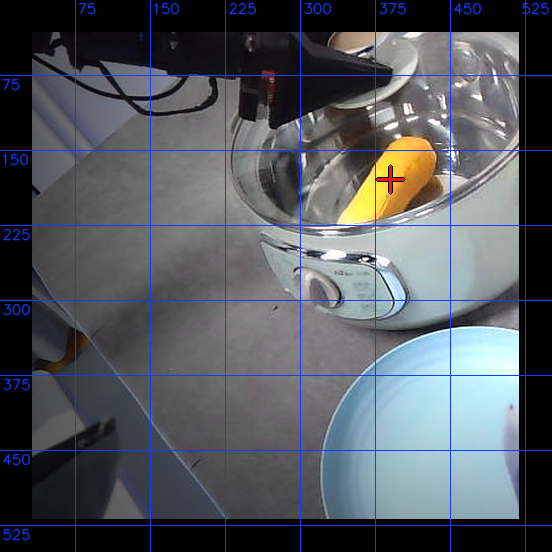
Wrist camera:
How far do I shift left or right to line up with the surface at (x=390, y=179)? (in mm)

60mm to the right

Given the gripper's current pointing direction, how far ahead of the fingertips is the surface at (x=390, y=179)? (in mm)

Approximately 346mm

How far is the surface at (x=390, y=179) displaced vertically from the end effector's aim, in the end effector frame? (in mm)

21mm up

